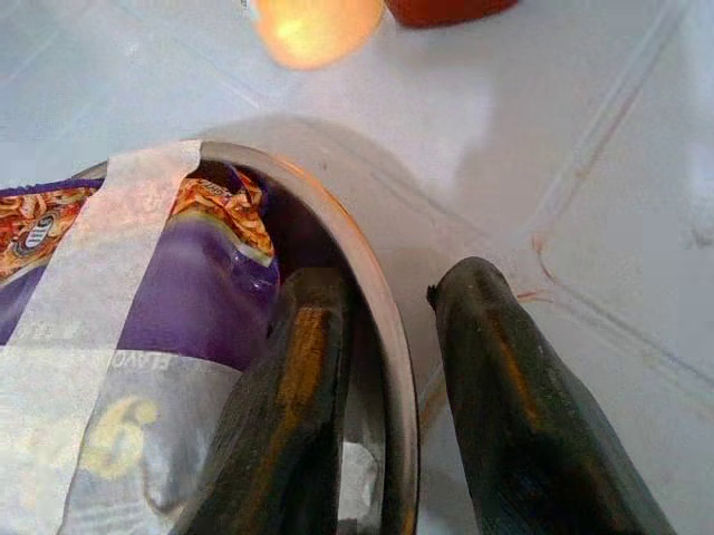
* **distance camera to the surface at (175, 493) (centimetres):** 8.0
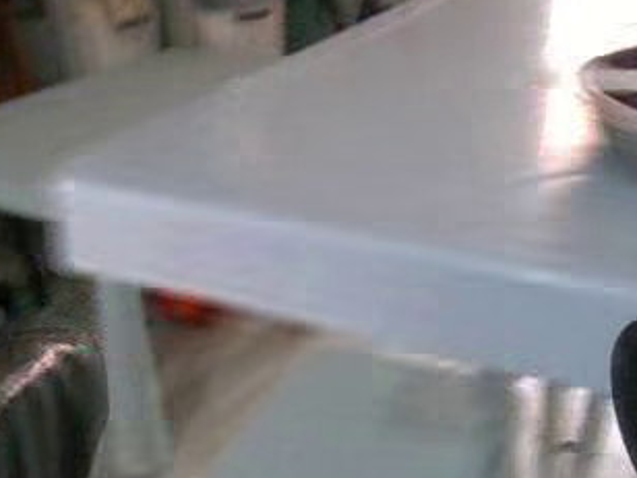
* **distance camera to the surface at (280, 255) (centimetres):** 33.2
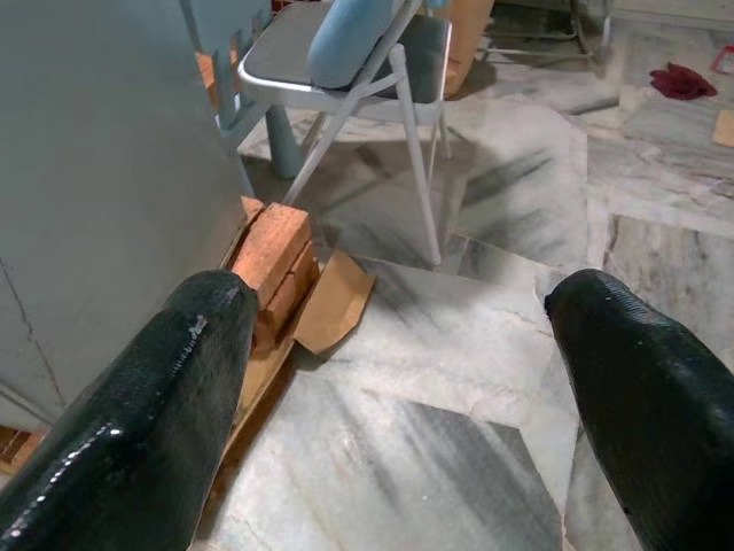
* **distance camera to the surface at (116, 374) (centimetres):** 6.3
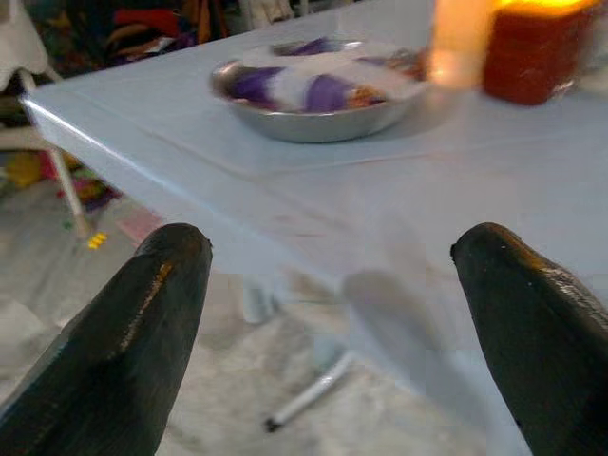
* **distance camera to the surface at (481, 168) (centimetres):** 23.4
